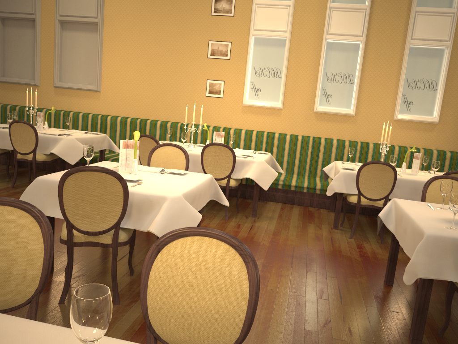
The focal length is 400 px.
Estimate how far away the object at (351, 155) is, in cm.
559.1
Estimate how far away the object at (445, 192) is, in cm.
313.9
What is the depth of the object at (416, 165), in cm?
509.4
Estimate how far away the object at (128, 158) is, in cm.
343.5
